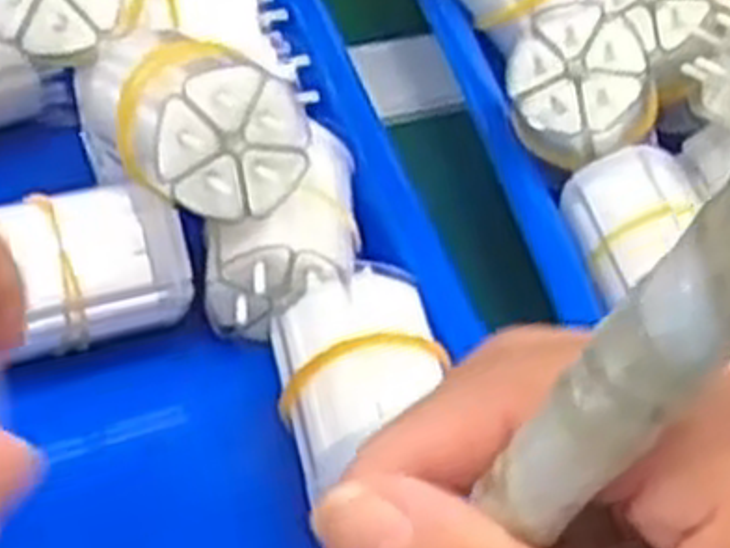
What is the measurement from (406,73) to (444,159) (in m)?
0.042

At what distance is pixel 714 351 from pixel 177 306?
0.204m

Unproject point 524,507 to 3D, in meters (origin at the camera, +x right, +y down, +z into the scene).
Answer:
(0.024, 0.035, 0.213)

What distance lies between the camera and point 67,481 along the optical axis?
1.158 feet

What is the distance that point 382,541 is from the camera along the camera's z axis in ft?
0.704

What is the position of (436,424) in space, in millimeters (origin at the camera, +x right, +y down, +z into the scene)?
(12, 24, 231)

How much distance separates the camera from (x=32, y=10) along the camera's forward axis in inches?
14.74

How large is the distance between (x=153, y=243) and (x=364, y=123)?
0.274 ft

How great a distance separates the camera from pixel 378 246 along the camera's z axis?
0.389 meters

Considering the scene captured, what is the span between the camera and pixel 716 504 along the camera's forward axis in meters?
0.206

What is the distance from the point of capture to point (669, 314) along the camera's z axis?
0.190 m

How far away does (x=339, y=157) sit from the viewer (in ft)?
1.344

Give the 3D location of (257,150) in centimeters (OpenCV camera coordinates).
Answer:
(-2.6, -3.0, 35.2)

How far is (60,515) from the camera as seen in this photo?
34.8cm

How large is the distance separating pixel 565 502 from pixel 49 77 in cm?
27.2

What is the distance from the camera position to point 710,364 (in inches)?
7.50
